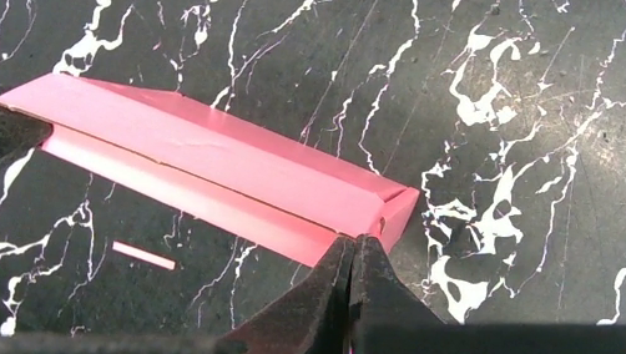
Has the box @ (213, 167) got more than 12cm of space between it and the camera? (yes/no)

yes

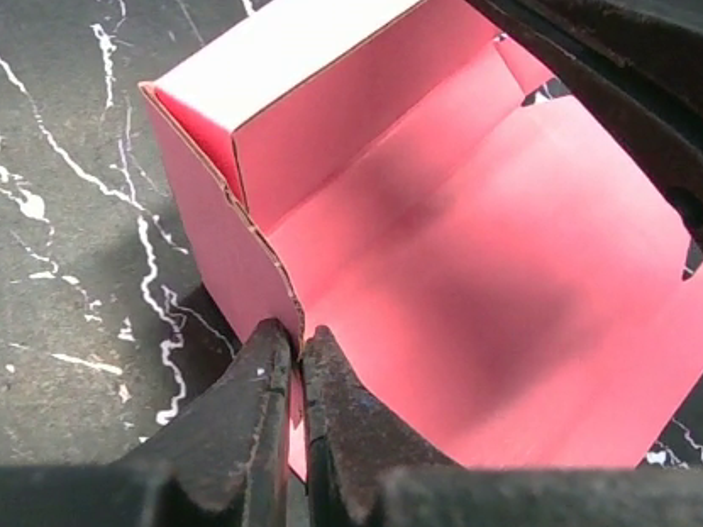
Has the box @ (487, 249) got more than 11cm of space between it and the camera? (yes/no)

yes

